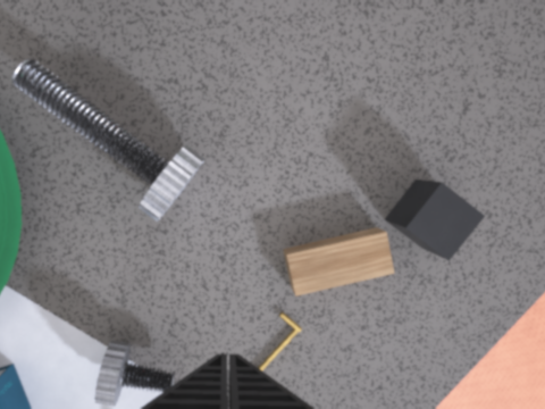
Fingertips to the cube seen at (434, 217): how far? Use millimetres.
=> 160 millimetres
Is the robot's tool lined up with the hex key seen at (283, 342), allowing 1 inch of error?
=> no
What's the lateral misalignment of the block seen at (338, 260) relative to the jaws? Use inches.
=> right by 2.8 inches
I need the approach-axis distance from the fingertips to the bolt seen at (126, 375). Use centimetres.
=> 9.8 centimetres
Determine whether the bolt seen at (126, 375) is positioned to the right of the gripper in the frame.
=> no
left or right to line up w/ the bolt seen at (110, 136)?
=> left
